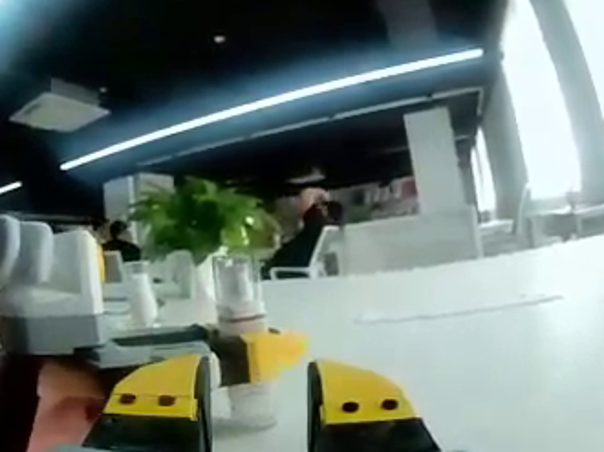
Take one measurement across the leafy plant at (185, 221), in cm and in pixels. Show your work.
Actual size ≈ 30.9 cm
Opposite edges: (144, 231), (262, 205)
Size in pixels = sqrt((262 - 144)^2 + (231 - 205)^2) = 121 px
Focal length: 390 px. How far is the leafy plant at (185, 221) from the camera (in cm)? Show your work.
Depth = focal length * actual size / size in pixels = 390 * 30.9 / 121 = 99.6 cm
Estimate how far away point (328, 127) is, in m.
5.147
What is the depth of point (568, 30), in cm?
174.6
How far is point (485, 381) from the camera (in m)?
0.229
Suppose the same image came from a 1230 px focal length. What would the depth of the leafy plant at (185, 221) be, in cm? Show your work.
Depth = focal length * actual size / size in pixels = 1230 * 30.9 / 121 = 314.1 cm
